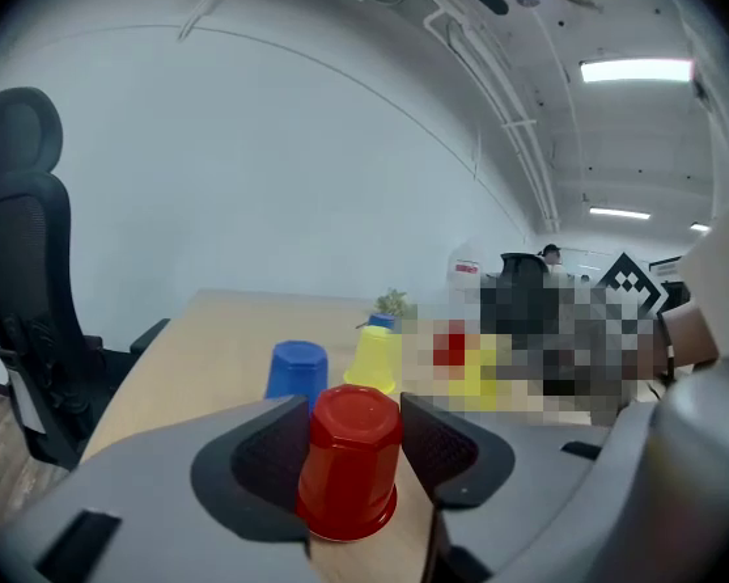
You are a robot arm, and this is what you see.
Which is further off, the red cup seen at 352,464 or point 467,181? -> point 467,181
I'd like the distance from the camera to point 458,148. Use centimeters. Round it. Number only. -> 164
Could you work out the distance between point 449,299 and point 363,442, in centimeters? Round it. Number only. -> 188
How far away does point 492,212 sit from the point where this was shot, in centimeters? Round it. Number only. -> 224
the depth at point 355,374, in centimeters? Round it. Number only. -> 25
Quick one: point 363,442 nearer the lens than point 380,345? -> Yes
